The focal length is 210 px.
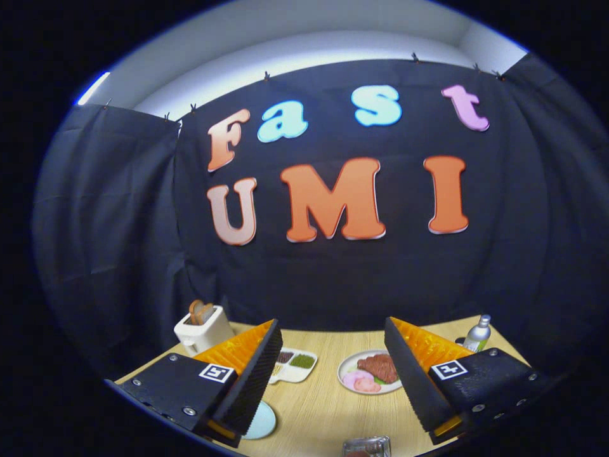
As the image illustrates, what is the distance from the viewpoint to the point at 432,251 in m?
0.60

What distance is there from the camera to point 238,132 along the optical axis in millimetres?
852

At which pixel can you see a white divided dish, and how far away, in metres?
[294,365], 0.476 metres

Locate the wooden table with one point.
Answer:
(321, 406)

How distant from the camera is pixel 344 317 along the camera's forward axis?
74.7 centimetres

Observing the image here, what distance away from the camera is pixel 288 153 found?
0.76 metres

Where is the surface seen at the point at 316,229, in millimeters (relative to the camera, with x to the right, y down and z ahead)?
(44, 4, 748)

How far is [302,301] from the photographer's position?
0.81 meters

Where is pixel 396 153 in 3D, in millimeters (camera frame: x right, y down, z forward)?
(297, -292, 607)

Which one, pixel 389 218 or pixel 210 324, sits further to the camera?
pixel 389 218

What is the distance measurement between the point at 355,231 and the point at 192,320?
0.64 meters

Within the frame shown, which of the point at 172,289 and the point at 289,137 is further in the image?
the point at 172,289

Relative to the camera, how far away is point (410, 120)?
1.859 feet

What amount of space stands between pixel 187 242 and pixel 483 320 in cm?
126.7

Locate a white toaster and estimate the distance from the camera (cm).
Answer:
(203, 330), 47.8 cm

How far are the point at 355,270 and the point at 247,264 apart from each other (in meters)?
0.48

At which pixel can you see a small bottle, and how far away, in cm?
(478, 334), 27.7 cm

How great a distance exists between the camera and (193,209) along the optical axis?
3.344ft

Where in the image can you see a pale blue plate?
[260, 421]

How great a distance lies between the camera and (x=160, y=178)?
101.5 centimetres

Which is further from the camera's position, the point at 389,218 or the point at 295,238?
the point at 295,238

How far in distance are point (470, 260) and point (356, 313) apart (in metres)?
0.49

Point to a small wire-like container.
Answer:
(366, 446)
